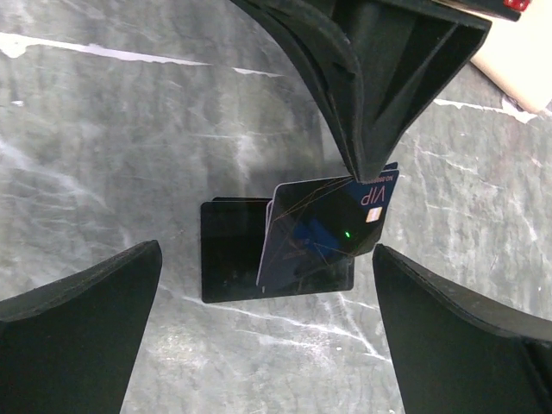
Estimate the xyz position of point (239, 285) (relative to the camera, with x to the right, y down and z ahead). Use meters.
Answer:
(-0.020, 0.042, 0.202)

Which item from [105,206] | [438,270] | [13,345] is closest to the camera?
[13,345]

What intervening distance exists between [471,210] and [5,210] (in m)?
0.266

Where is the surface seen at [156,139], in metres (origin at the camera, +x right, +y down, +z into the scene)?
(-0.060, -0.034, 0.187)

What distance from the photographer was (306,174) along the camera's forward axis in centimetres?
21.1

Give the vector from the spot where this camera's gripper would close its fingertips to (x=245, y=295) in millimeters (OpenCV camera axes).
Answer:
(-13, 30, 54)

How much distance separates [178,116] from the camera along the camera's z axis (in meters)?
0.189

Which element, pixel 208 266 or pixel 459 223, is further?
pixel 459 223

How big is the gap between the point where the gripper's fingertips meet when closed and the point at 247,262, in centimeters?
5.5

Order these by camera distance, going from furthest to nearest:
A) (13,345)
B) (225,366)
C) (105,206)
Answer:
(225,366), (105,206), (13,345)

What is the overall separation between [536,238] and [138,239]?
270 millimetres

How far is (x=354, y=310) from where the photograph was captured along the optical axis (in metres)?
0.226

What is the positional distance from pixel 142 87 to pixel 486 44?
0.202 metres

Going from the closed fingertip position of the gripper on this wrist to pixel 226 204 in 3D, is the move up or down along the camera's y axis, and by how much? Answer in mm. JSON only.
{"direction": "up", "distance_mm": 19}

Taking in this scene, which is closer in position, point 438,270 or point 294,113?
point 294,113

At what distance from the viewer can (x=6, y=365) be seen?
67 mm

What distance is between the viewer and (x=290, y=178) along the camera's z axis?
20.8 centimetres

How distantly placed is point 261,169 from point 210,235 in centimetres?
4.4

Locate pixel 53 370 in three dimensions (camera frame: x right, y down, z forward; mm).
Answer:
(-49, 36, 81)

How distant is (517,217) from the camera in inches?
10.21

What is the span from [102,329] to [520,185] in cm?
27.4

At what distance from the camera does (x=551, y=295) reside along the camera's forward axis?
27.5cm

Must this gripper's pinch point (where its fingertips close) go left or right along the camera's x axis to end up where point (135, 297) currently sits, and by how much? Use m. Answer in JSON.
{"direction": "left", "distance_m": 0.043}

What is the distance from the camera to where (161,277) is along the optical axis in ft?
0.630

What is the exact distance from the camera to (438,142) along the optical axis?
235 mm

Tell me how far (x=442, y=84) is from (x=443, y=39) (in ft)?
0.085

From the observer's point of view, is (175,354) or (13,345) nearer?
(13,345)
